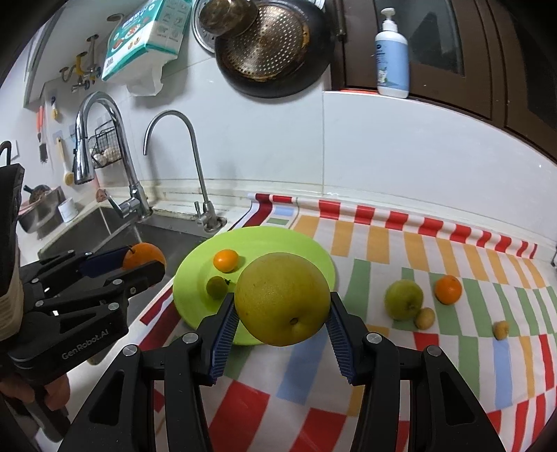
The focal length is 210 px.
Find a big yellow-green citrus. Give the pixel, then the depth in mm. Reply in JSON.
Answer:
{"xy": [283, 300], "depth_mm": 87}

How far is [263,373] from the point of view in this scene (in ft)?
0.60

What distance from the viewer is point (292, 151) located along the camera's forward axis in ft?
1.28

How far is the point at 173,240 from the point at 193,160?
210 millimetres

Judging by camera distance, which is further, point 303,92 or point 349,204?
point 349,204

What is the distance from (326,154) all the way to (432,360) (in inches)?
14.91

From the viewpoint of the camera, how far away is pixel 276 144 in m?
0.39

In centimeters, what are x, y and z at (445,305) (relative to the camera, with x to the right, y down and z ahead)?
(22.6, 9.1, 22.2)

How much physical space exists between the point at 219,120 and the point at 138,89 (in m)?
0.26

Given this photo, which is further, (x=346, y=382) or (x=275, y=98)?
(x=275, y=98)

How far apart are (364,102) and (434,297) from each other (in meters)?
0.33

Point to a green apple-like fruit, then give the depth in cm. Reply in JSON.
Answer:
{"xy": [404, 300], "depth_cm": 19.9}

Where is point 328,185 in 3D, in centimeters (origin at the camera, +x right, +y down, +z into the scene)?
(9.2, -10.7, 40.6)

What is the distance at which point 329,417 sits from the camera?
0.14 meters

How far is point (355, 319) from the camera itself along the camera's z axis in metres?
0.08

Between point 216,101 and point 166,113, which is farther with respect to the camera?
point 216,101

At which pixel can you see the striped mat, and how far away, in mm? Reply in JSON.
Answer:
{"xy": [383, 243], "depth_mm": 343}

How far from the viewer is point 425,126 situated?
0.27 m

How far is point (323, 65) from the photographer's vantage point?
265mm

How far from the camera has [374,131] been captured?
313mm
